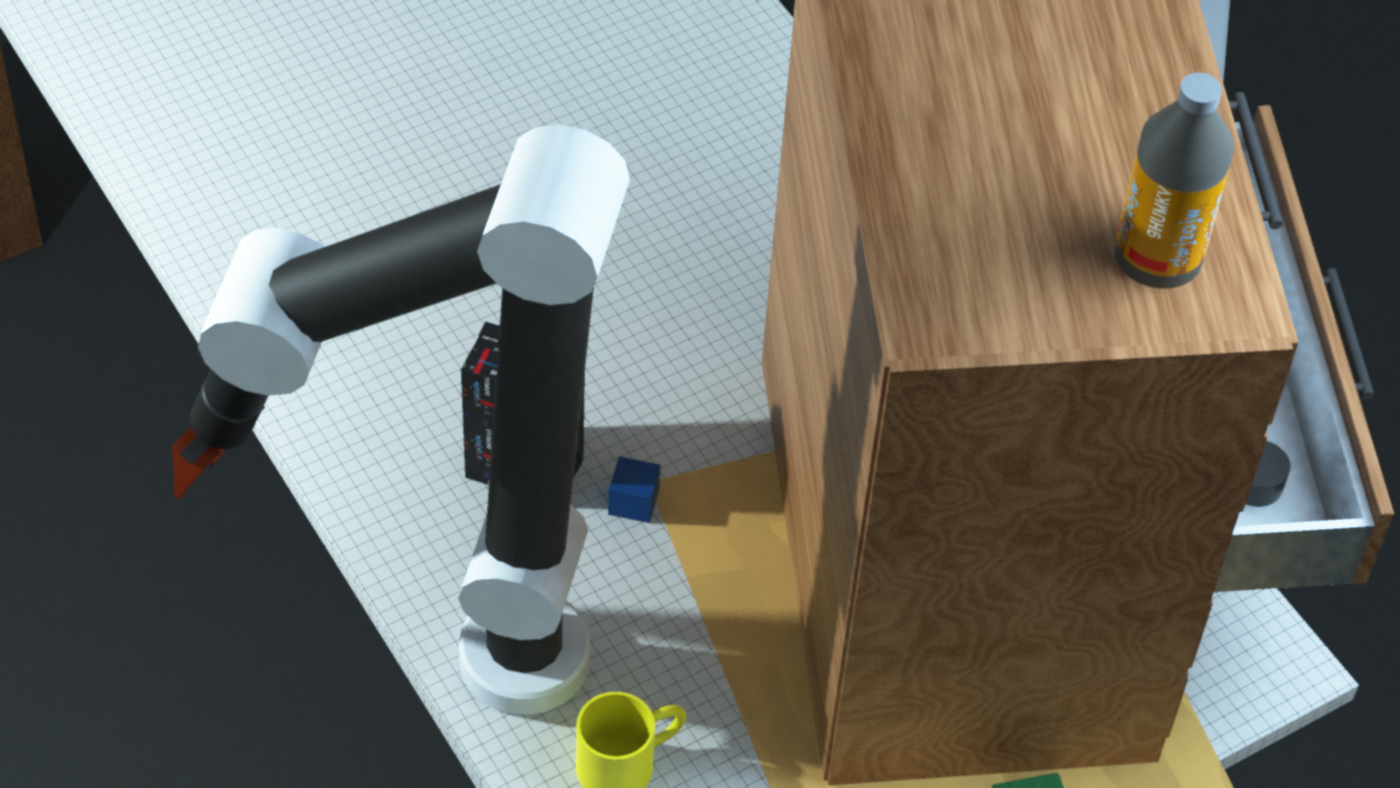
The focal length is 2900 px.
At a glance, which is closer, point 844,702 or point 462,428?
point 844,702

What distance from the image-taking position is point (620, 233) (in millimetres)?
3070

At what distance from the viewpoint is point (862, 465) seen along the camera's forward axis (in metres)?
2.326

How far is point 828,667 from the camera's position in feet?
8.523

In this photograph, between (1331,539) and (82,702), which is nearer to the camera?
(1331,539)

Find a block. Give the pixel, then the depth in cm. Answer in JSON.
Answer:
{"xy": [634, 489], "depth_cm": 281.6}

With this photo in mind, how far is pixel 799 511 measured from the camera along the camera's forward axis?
2.738 metres

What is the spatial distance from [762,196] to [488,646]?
2.171 ft

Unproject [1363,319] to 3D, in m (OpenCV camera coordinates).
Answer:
(0.965, -0.108, 4.221)

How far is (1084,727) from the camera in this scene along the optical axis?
263.7cm

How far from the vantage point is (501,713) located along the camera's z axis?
8.878 ft

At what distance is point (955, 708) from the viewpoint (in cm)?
258.6

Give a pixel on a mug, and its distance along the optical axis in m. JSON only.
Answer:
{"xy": [620, 740], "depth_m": 2.689}

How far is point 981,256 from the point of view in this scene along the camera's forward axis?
7.402ft

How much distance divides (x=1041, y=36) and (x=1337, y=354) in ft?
1.325

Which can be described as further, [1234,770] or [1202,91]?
[1234,770]

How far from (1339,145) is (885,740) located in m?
2.101

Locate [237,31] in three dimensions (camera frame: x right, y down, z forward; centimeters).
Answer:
(-51.4, -40.3, 322.8)

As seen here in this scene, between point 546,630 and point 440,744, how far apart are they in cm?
117.2
